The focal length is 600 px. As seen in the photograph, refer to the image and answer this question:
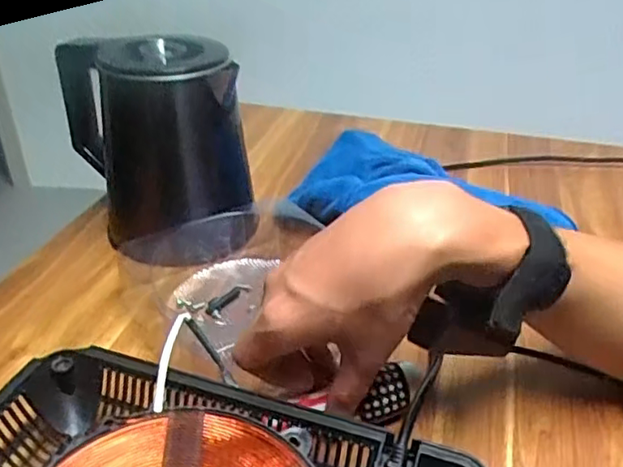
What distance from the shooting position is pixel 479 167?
2.406ft

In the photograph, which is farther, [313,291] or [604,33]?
[604,33]

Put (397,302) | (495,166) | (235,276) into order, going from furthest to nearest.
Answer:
(495,166) → (235,276) → (397,302)

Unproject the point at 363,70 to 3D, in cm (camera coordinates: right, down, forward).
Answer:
(5.6, -17.5, 64.6)

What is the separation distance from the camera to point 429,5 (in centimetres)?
39.5

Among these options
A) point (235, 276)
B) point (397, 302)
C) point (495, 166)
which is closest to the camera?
point (397, 302)

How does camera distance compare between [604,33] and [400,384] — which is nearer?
[400,384]

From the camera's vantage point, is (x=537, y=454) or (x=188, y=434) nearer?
(x=188, y=434)

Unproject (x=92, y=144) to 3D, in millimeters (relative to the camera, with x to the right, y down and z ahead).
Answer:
(-221, -90, 604)

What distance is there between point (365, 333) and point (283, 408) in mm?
72

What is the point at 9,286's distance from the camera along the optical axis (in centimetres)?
52.9

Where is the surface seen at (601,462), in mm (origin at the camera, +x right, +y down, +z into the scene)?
(181, 143, 374)

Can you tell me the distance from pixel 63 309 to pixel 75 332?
0.04 m

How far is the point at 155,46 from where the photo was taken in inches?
21.15

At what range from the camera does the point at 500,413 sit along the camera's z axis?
40.6 cm

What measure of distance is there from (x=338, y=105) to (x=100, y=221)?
0.35 meters

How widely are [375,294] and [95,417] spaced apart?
205 mm

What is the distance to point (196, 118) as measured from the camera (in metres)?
0.53

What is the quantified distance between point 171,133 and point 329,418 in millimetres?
303

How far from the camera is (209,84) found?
0.52 m

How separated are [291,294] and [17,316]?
0.29m

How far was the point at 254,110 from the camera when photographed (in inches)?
36.00

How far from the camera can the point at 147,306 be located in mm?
502
